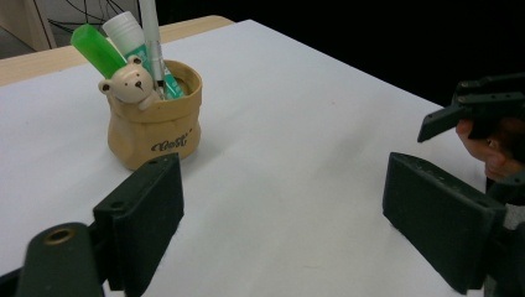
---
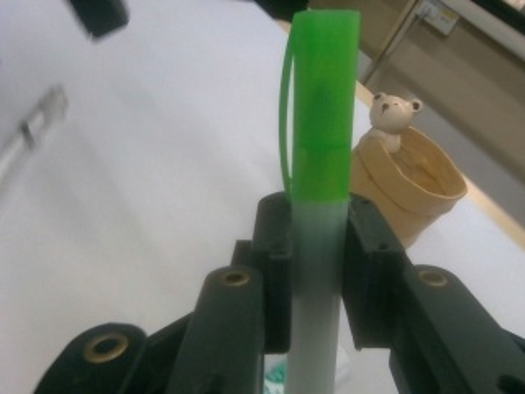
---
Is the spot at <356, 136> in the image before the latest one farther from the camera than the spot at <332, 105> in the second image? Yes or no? Yes.
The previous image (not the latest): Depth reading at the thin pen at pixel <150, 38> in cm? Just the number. 20.1
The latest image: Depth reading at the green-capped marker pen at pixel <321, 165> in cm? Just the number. 7.7
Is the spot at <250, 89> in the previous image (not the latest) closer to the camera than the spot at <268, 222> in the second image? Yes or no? No.
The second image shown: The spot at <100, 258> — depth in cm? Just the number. 19.2
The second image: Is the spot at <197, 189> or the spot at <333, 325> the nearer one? spot at <333, 325>
